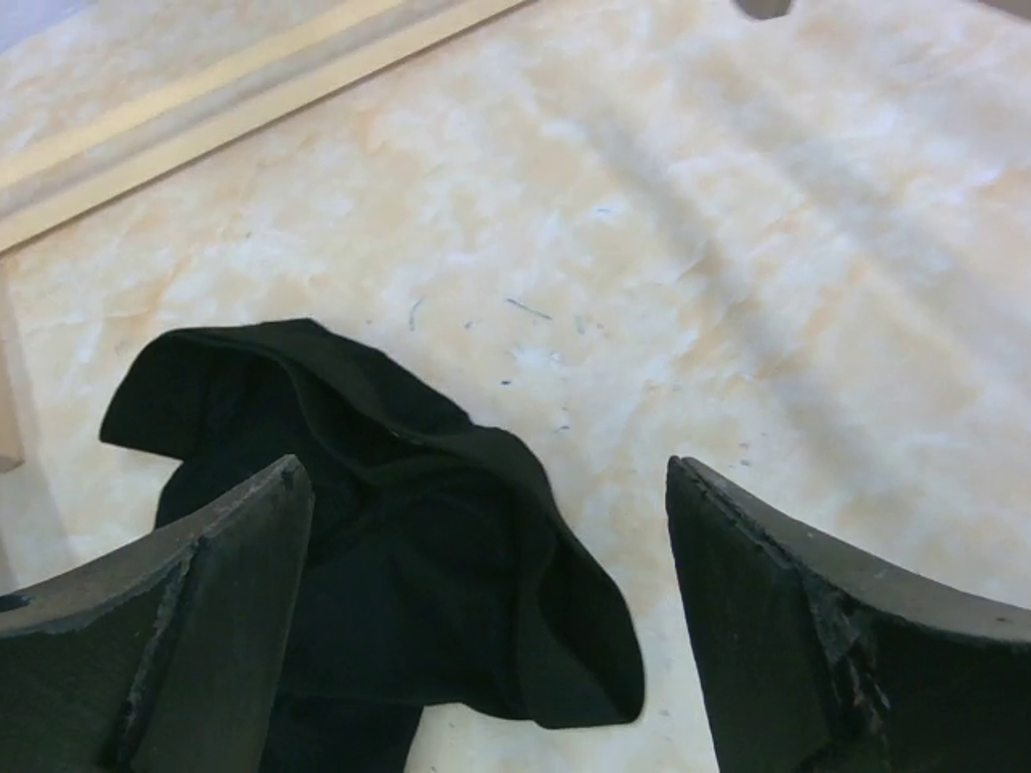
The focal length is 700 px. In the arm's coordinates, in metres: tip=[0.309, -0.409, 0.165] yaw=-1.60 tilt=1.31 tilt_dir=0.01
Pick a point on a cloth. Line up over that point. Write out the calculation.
Cloth: at (463, 607)
Spot straight below the gripper: (533, 570)
Offset right in the image ≈ -0.028 m
Offset up in the image ≈ -0.010 m
Image right, in the arm's axes = (cos(yaw), sin(yaw)) = (cos(-1.60), sin(-1.60)) = (-0.029, -1.000)
Image up, in the arm's axes = (-sin(yaw), cos(yaw)) = (1.000, -0.029)
Move = offset right · image right + offset up · image up = -0.028 · (-0.029, -1.000) + (-0.010) · (1.000, -0.029) = (-0.009, 0.028) m
Target = tip + move = (0.309, -0.409) + (-0.009, 0.028) = (0.300, -0.381) m
Distance to move = √((-0.009)² + 0.028²) = 0.029 m
Lined up to begin with (within 0.02 m)? 0.029 ≥ 0.02, so no
